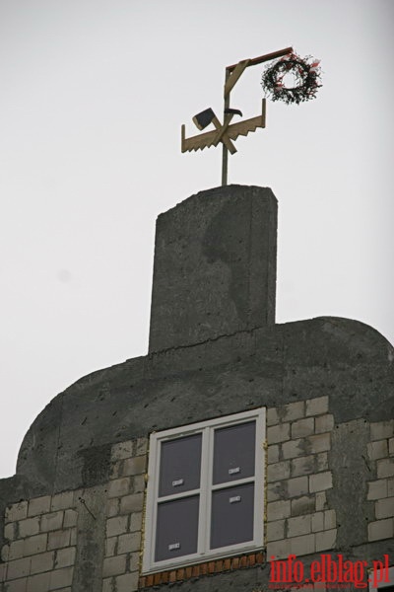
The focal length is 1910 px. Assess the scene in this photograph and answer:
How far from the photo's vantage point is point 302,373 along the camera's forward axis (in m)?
18.8

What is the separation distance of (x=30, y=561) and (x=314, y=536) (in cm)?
311

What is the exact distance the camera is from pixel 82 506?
1912cm

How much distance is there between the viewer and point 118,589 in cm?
1838

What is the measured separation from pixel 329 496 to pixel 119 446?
8.32 ft

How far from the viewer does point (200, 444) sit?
18828 millimetres

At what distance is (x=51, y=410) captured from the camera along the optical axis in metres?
20.1

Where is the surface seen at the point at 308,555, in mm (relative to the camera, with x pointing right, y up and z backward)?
(1032, -2396, -17609)

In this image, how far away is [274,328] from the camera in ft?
63.2

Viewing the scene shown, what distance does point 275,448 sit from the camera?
18.4 meters

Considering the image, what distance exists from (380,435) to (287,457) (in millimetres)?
932

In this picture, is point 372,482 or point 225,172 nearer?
point 372,482

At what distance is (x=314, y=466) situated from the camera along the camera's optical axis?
18094 millimetres

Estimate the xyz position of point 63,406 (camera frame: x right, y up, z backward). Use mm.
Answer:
(-1406, -1157, -20094)

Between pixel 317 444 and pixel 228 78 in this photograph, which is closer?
pixel 317 444

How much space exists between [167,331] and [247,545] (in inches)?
115

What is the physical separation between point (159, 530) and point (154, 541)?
0.12 m

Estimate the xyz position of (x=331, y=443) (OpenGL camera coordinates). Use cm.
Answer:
(128, -140, -1819)

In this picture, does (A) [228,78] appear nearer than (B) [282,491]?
No

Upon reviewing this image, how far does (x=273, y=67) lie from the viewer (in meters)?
21.5

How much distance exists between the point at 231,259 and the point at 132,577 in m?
3.65
